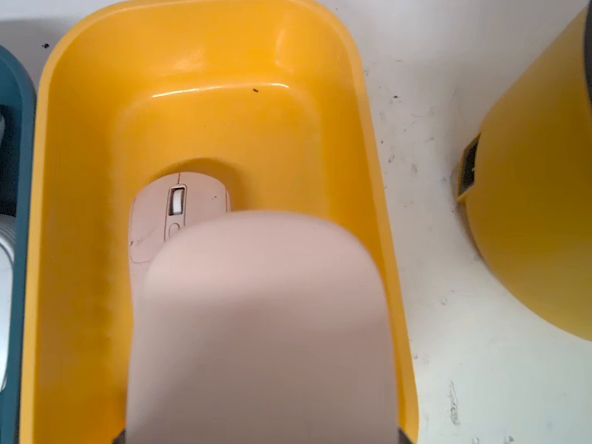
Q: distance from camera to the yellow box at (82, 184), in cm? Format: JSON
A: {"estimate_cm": 20.7}
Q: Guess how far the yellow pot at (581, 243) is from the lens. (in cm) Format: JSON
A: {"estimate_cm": 16.7}
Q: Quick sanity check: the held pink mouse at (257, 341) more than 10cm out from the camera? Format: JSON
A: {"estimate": false}
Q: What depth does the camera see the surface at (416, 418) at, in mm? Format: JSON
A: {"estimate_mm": 163}
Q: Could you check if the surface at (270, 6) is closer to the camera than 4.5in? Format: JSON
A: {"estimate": false}
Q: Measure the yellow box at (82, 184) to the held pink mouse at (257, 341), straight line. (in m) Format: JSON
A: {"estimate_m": 0.175}
